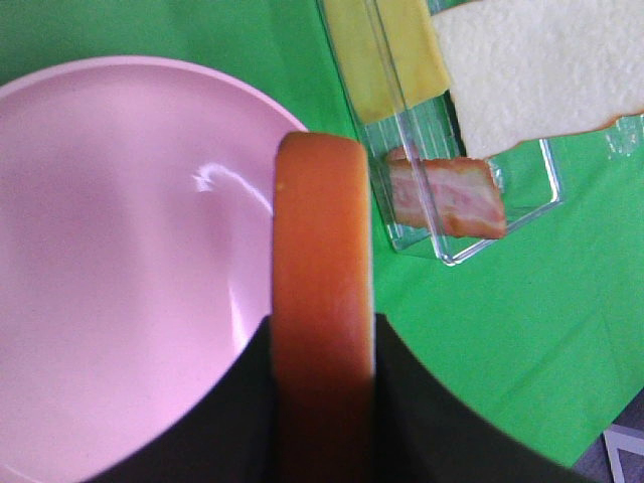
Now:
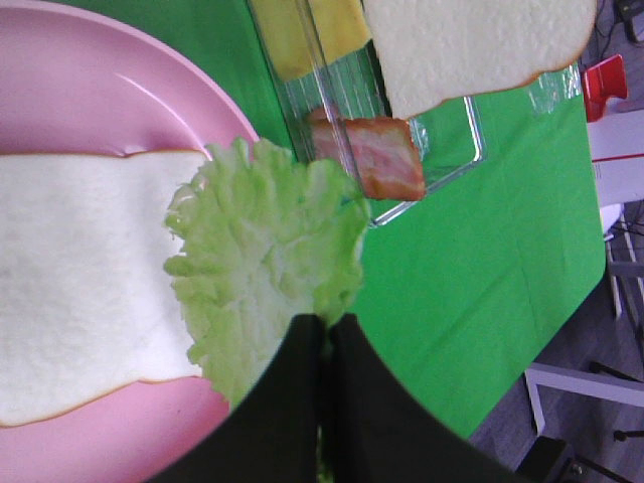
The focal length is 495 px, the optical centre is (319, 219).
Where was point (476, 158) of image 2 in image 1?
[553, 200]
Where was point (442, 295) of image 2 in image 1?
[518, 338]
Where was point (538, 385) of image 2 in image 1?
[620, 450]
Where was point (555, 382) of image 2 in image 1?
[639, 448]
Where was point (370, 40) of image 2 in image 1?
[449, 87]
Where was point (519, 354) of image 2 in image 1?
[601, 408]
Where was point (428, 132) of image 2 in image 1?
[502, 173]
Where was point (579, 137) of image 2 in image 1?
out of view
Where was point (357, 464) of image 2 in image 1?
on the gripper
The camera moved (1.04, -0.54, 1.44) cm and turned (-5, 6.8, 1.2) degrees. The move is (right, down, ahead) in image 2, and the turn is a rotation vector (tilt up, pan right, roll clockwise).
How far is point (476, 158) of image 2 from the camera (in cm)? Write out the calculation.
In image 1: (553, 200)
Lens distortion: small
Without the rotation = (553, 200) rotated by (5, -6.8, -1.2) degrees = (485, 154)
Disparity in x = 485 - 476 = 9 px, too small to triangulate
Depth: about 35.1 cm
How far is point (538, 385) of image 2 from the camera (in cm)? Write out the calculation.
In image 1: (620, 450)
Lens distortion: small
Without the rotation = (620, 450) rotated by (5, -6.8, -1.2) degrees = (540, 382)
Disparity in y = 382 - 385 = -3 px, too small to triangulate
Depth: about 203.4 cm
